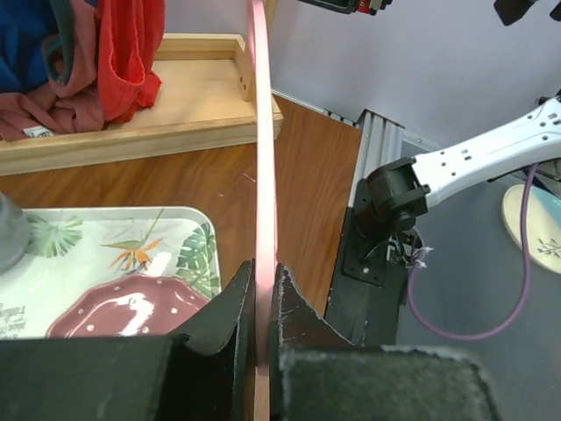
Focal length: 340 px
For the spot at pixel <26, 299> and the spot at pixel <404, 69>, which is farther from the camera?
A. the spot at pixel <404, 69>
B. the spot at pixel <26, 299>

A

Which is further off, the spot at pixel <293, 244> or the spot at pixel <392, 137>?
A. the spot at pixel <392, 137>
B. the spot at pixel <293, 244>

A

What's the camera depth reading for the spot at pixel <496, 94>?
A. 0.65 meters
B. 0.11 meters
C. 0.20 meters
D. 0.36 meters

A

